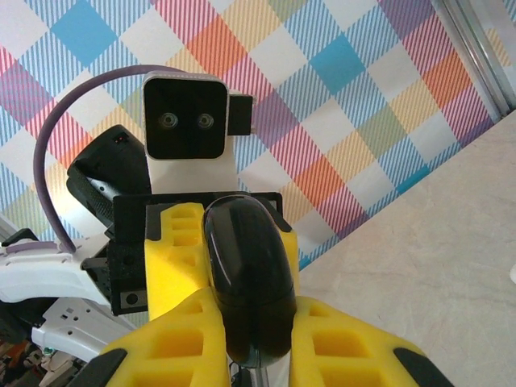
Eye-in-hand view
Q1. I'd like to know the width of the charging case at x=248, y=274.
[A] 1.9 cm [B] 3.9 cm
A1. A

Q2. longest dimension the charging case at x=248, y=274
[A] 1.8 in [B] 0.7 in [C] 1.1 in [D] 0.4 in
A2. A

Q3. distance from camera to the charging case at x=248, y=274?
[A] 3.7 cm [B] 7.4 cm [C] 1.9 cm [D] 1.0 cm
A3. B

